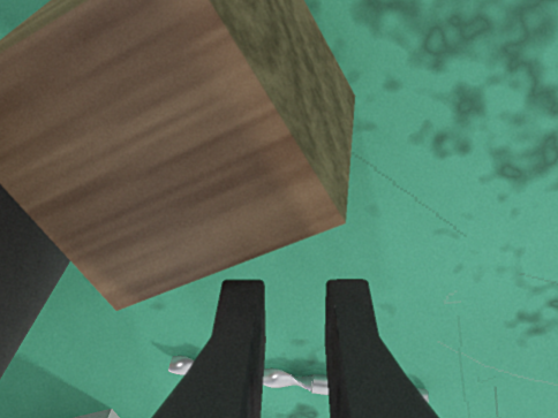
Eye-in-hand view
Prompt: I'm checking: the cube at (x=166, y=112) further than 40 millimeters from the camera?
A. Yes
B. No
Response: A. Yes

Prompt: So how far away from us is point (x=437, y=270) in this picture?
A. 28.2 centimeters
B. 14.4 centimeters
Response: B. 14.4 centimeters

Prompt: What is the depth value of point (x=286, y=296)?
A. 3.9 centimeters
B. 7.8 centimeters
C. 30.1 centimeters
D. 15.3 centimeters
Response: D. 15.3 centimeters

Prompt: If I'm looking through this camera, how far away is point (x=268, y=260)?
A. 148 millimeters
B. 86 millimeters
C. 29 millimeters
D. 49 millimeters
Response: A. 148 millimeters

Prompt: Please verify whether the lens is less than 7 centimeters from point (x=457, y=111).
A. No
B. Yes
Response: A. No

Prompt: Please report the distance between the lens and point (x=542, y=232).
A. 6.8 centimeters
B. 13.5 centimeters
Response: B. 13.5 centimeters

